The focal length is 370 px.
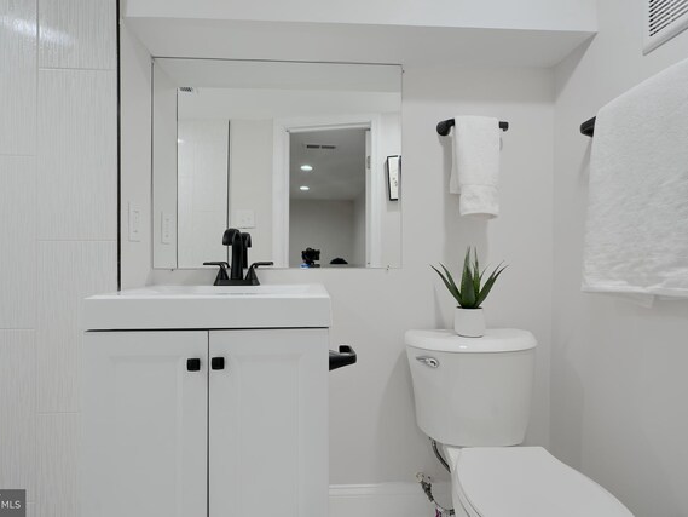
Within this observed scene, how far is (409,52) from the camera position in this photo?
1317mm

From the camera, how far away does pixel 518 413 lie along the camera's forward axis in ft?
3.85

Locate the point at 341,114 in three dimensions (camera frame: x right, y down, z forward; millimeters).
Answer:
(-12, -558, 1418)

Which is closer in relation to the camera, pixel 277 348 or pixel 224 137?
pixel 277 348

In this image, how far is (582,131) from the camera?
1181 mm

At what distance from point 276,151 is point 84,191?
0.65m

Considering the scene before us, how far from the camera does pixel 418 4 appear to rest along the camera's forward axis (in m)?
1.16

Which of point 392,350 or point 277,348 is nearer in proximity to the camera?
point 277,348

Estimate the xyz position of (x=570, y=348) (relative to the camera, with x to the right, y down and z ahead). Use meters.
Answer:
(0.81, 0.32, 1.35)

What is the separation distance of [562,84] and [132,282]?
1.70 m

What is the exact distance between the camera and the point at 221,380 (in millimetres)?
803

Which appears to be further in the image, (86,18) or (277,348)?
(86,18)

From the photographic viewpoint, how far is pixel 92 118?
1075 millimetres

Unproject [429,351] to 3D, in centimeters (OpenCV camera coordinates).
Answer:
(27, 30, 117)

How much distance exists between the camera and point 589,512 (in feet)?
2.52

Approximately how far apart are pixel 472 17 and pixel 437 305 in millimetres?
972

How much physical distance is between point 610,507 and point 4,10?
2017 millimetres

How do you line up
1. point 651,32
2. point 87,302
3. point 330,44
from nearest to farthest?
point 87,302 → point 651,32 → point 330,44

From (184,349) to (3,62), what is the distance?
1054mm

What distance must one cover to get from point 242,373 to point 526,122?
1.38 meters

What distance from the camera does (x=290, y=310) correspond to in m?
0.82

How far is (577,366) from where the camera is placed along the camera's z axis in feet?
4.31

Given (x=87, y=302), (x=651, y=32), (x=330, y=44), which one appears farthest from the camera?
(x=330, y=44)
